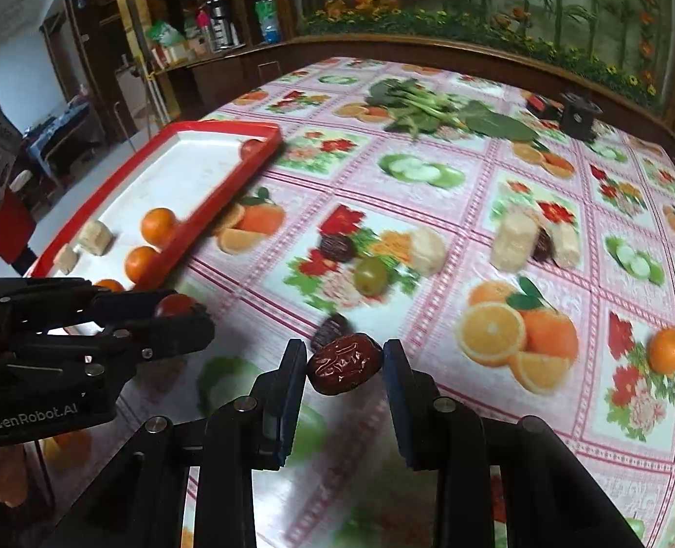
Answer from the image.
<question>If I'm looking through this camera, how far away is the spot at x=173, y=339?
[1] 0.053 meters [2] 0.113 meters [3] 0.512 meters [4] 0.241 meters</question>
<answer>2</answer>
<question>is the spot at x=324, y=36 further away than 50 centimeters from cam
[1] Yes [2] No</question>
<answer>1</answer>
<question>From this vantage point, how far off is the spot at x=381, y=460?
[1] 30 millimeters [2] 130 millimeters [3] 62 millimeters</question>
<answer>2</answer>
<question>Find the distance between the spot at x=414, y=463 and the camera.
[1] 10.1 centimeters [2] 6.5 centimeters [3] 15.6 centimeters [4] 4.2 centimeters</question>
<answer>2</answer>
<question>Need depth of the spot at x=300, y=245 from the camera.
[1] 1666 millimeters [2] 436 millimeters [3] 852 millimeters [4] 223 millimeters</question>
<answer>4</answer>
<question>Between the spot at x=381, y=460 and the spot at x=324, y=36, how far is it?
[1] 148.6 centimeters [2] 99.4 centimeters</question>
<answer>1</answer>
